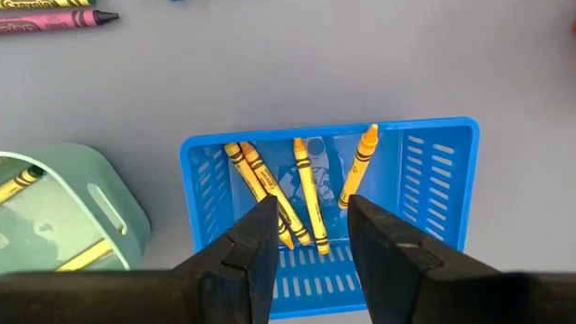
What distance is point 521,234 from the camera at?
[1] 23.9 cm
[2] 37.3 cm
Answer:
[1] 23.9 cm
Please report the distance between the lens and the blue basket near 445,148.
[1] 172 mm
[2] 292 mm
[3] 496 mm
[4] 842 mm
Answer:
[1] 172 mm
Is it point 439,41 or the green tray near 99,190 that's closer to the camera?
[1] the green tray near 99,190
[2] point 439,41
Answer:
[1] the green tray near 99,190
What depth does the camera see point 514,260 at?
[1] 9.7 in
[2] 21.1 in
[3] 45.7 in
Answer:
[1] 9.7 in
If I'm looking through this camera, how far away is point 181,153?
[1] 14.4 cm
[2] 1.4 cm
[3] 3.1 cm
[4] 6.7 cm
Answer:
[1] 14.4 cm
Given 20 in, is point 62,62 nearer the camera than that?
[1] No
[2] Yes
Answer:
[2] Yes
